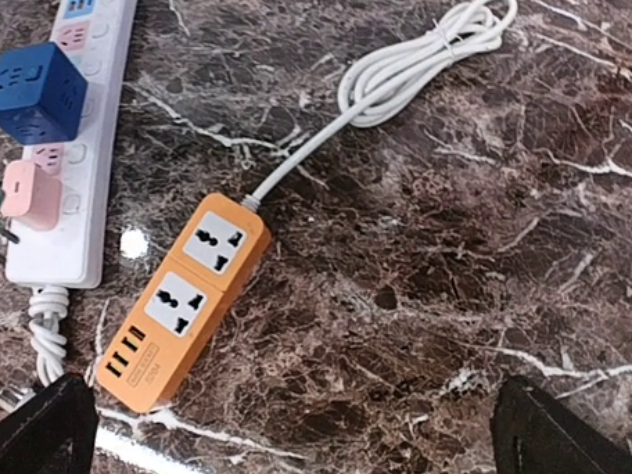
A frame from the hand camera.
Looking from the gripper camera, is the pink plug or the white strip near (79, 139) the one closer to the fingertips? -> pink plug
To the gripper's fingertips, which is closer: the orange strip near (186, 295) or the blue cube adapter? -> orange strip
